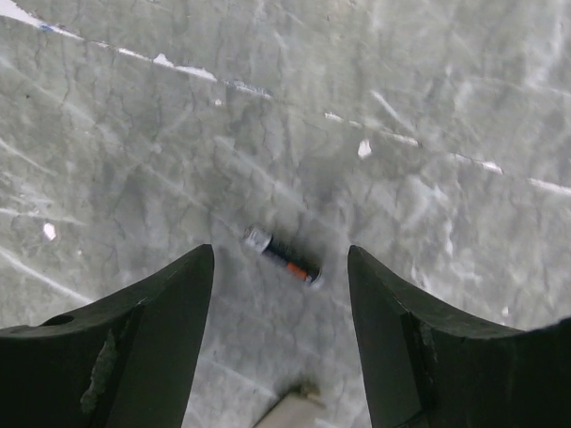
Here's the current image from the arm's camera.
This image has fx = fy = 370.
<question>what is distance of the battery at x=283, y=253 to the camera</question>
<answer>Roughly 0.170m from the viewpoint.</answer>
<question>Let me check the distance from the battery at x=283, y=253 to the table at x=435, y=110.</question>
<answer>Roughly 0.089m.</answer>
<question>Give the depth of the spot at x=362, y=260 relative to the camera.</question>
<answer>0.124m or so.</answer>
<question>Need depth of the table at x=435, y=110 from the camera.</question>
<answer>Around 0.145m.</answer>
<question>Please report the distance between the lens and the spot at x=192, y=94.</question>
<answer>0.141m from the camera.</answer>
<question>Which one is deeper in the image, the spot at x=268, y=93 or the spot at x=539, y=325?</question>
<answer>That's the spot at x=539, y=325.</answer>
<question>How far away does the spot at x=258, y=276 sit from the point where this was shot?</question>
<answer>The camera is 0.178m from the spot at x=258, y=276.</answer>
<question>Please report how much more distance separates the camera from the spot at x=483, y=281 than from the spot at x=334, y=110.</question>
<answer>That's about 0.038m.</answer>
